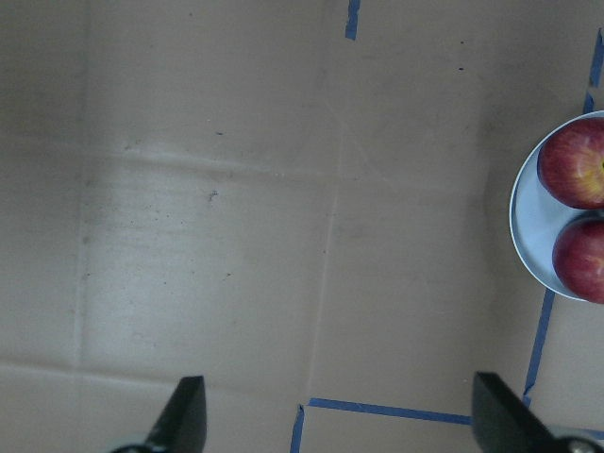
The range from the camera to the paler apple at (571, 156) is thirty-six centimetres.
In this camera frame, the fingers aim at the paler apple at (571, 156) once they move up.
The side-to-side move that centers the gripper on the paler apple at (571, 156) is twenty-one centimetres to the right.
